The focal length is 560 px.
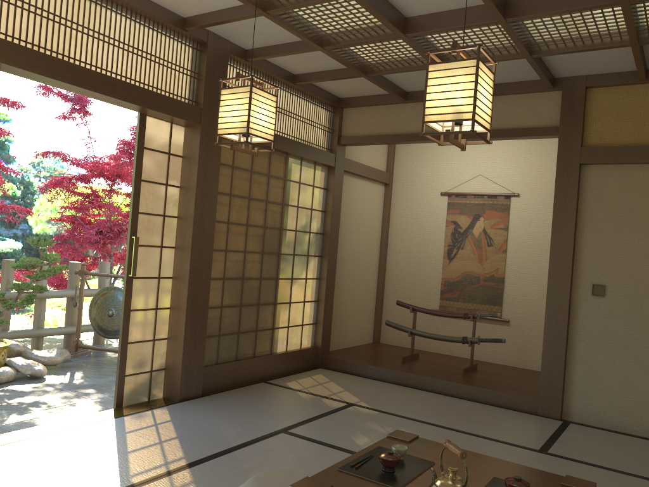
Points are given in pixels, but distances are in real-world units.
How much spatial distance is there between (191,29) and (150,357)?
2.58 meters

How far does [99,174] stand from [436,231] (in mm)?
4740

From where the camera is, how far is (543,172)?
6398 millimetres

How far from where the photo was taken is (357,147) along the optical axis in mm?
6757

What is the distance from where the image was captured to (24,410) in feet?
14.1

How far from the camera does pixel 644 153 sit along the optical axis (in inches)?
181

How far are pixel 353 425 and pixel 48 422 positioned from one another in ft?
7.33

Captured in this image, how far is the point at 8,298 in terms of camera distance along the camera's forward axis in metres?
5.50

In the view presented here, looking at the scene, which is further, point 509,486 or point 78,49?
point 78,49

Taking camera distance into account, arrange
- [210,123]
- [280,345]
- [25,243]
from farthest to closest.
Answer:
[25,243]
[280,345]
[210,123]

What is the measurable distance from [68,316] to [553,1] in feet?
19.7

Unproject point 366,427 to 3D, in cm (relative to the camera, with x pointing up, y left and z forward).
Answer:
(-138, -32, 422)

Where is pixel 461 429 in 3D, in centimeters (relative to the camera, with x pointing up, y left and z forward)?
(-144, -106, 435)

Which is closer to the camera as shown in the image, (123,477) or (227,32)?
(123,477)

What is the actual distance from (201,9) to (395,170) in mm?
3846

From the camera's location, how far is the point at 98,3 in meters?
3.79

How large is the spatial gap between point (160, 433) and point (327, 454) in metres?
1.12

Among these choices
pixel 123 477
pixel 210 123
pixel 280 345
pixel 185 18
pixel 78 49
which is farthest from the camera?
pixel 280 345

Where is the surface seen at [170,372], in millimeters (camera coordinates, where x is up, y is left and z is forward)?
(-1047, 1253, 4565)

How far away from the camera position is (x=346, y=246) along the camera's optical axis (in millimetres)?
6679

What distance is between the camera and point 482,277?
6697 mm

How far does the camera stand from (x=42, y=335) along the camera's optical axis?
6.33 meters

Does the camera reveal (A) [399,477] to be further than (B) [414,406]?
No
